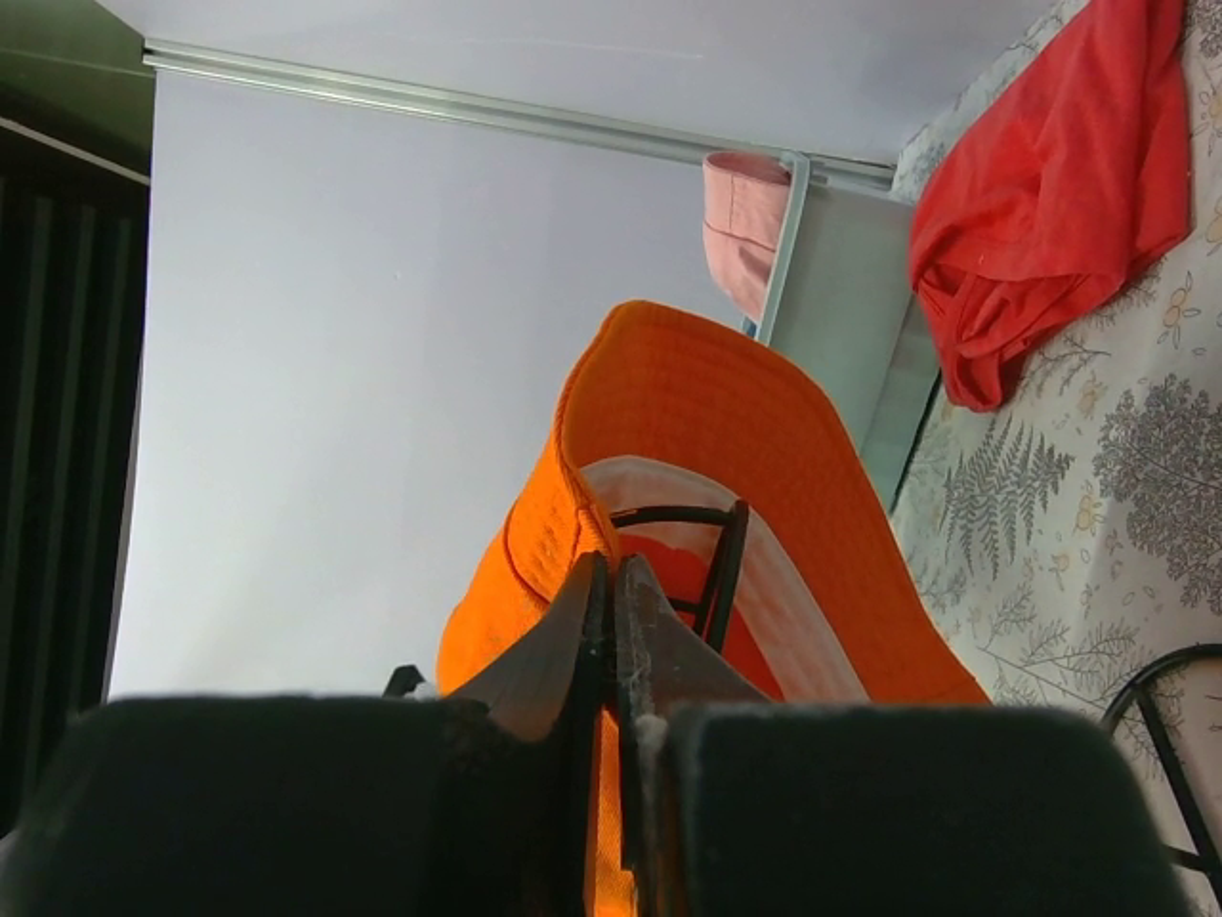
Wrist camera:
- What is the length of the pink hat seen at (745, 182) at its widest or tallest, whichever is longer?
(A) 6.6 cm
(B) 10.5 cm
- B
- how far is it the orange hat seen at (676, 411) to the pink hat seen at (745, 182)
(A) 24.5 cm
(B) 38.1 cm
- B
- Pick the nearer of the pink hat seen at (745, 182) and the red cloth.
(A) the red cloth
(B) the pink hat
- A
